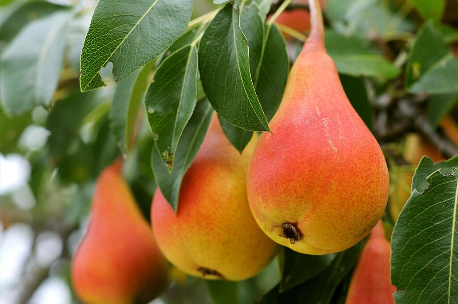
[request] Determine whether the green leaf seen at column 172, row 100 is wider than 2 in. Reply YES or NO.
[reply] NO.
